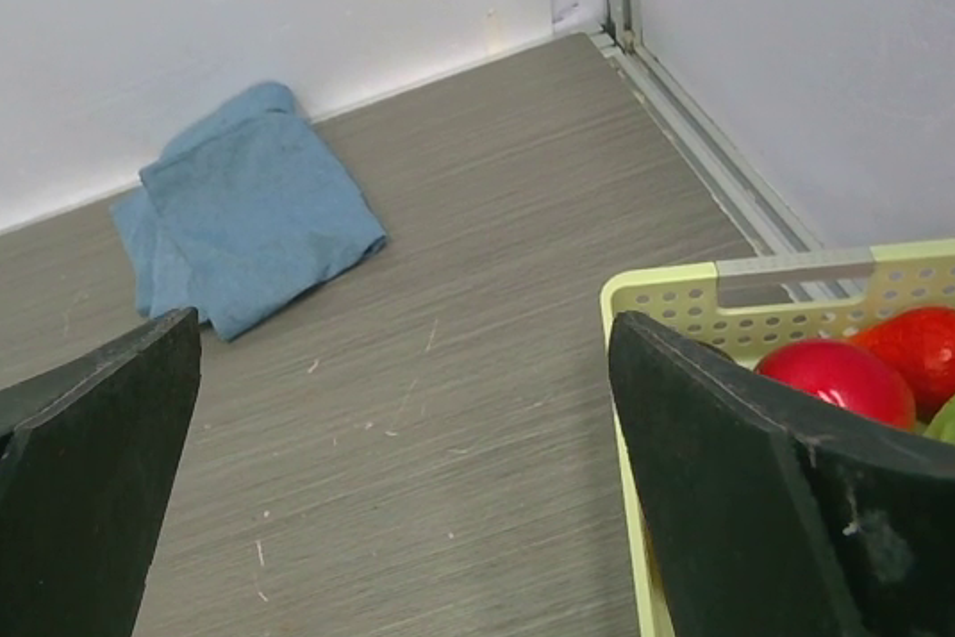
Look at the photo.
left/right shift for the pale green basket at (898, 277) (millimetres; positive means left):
-268
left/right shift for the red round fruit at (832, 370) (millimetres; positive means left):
-211
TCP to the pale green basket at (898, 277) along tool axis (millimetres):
145
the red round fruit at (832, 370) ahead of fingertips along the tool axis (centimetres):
9.0
